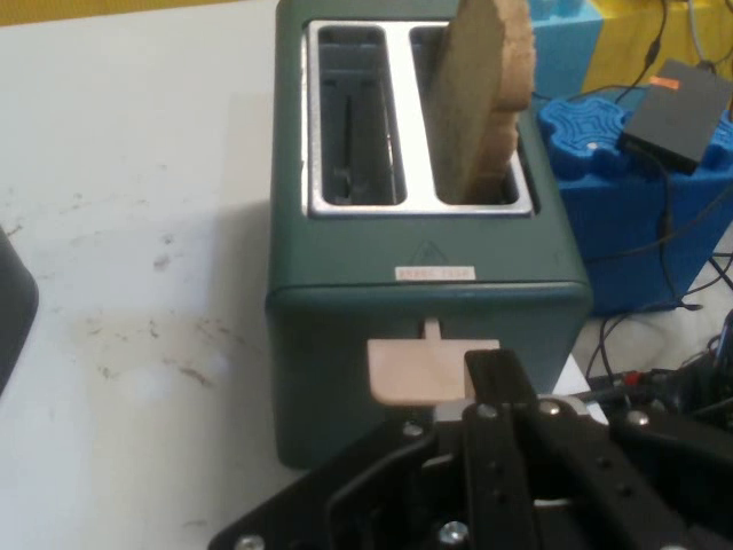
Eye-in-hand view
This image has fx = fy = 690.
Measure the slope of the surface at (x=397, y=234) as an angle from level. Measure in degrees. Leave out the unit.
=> 1
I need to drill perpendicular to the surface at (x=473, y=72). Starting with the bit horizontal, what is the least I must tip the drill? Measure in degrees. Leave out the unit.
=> 8
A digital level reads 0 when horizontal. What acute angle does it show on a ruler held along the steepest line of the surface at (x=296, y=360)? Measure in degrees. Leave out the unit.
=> 90
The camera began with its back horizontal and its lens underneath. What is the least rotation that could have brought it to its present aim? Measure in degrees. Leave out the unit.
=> 39
